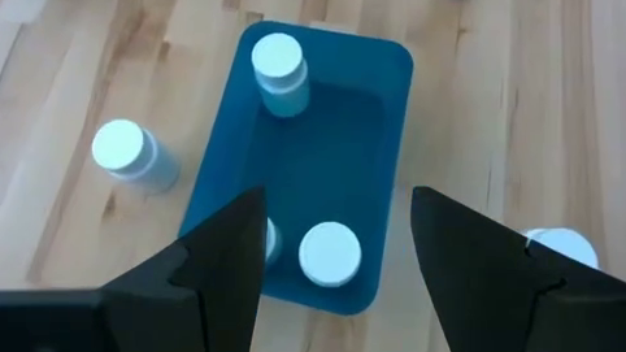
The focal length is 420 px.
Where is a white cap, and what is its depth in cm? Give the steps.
Position in the image: (329, 248)
Opposite edges: (329, 222), (329, 286)
Apparent size = 286 - 222 = 64 px
Actual size ≈ 3.6 cm
Depth = focal length * actual size / apparent size = 420 * 3.6 / 64 = 23.6 cm
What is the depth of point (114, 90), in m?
0.371
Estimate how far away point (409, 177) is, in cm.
33.3
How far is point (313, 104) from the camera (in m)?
0.356
